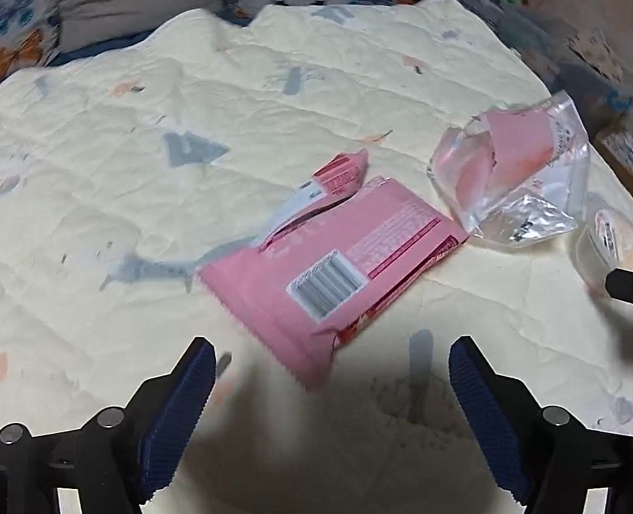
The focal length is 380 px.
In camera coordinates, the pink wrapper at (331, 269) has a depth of 16.8 cm.
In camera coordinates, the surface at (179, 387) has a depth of 9.0 cm.
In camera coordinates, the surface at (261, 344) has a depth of 17.0 cm.
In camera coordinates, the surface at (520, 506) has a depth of 13.2 cm.
